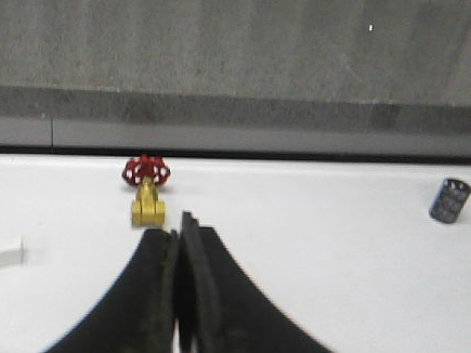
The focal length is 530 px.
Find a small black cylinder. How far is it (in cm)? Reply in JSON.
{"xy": [454, 192], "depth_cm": 56.4}
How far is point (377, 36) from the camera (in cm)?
77.4
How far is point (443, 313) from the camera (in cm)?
47.8
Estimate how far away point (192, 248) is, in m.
0.11
